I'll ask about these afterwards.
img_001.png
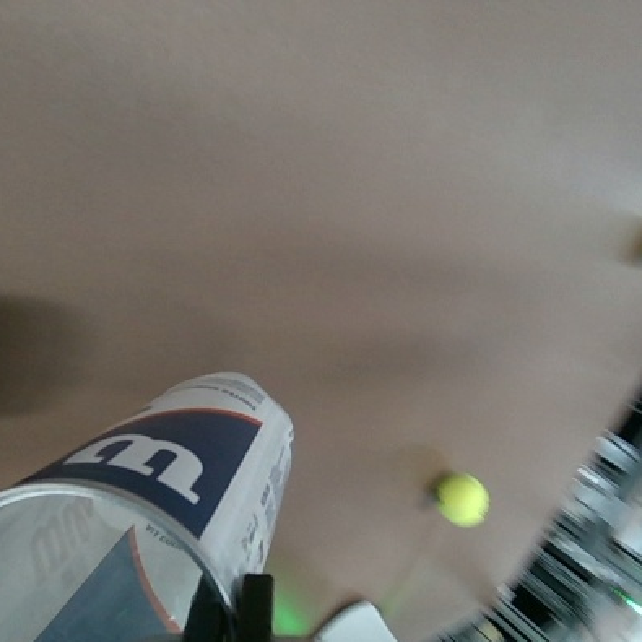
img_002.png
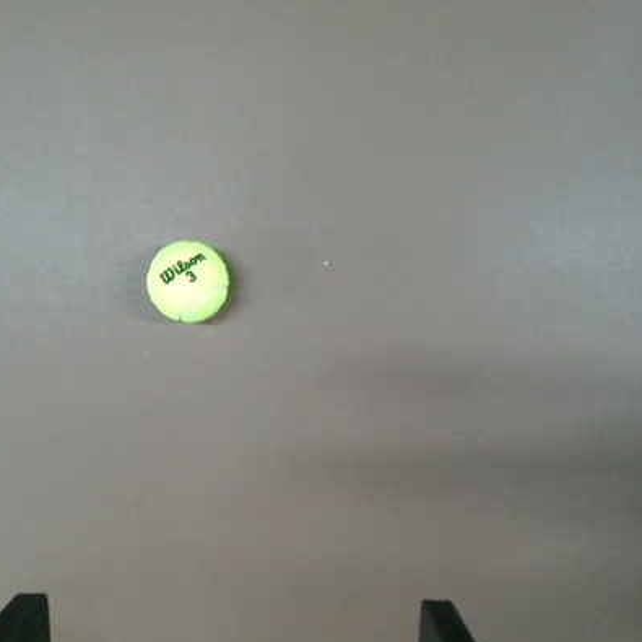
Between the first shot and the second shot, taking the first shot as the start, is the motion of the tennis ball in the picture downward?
no
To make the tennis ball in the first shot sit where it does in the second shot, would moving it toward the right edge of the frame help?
no
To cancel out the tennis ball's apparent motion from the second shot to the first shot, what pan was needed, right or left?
right
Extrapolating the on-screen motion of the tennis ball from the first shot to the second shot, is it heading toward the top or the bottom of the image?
the top
